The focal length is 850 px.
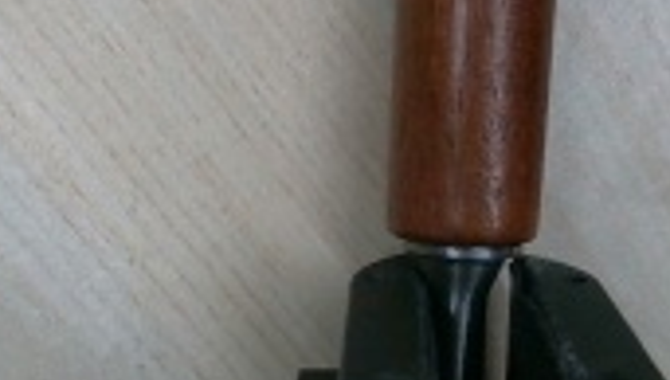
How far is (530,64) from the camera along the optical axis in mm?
82

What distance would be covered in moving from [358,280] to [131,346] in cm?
3.3

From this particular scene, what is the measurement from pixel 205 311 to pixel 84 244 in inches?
0.67

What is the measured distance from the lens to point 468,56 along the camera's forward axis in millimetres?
81

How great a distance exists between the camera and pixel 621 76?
11.1 centimetres

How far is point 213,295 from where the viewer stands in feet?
0.36

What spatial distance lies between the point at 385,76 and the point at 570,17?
0.03 meters

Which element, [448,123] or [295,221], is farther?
[295,221]

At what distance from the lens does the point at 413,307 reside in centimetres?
8.3

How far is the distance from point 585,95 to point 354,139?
0.03 meters

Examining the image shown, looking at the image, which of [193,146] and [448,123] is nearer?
[448,123]

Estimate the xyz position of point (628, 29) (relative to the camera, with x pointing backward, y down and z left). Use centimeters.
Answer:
(-11.1, -2.1, -3.8)

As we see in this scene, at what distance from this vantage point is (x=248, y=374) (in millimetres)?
111

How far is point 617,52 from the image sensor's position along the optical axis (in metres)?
0.11

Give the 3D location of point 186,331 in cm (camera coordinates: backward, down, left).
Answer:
(-11.0, 1.8, 1.9)

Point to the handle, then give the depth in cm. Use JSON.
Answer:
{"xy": [479, 17], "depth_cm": 8.1}

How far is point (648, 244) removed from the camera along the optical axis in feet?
0.38
